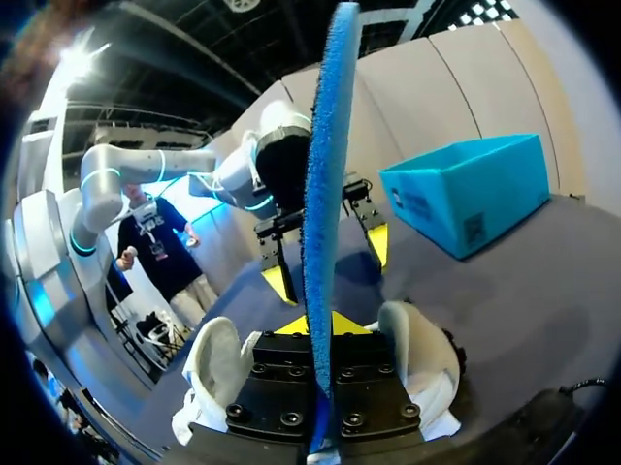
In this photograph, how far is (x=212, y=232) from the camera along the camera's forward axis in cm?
194.3

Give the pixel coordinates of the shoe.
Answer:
(417, 360)

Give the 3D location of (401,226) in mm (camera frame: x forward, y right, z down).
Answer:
(497, 196, -31)

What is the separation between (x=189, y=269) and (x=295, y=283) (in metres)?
1.010

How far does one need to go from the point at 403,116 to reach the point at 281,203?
172.8 centimetres

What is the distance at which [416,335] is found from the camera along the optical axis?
8.2 cm

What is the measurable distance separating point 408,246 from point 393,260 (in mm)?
49

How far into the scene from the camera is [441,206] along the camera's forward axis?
0.267 metres

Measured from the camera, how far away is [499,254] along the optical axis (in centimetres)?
22.0

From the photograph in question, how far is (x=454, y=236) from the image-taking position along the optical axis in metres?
0.261

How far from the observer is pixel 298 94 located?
1337 mm

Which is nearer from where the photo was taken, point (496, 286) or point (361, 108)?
point (496, 286)

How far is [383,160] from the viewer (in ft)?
5.183

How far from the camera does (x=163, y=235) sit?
1.022m

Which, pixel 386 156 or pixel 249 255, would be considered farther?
pixel 249 255

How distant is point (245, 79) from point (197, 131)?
2.263 meters

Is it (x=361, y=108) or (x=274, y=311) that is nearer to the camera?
(x=274, y=311)

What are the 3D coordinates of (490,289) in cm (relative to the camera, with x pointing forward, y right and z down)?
(18.4, 20.4, 6.3)
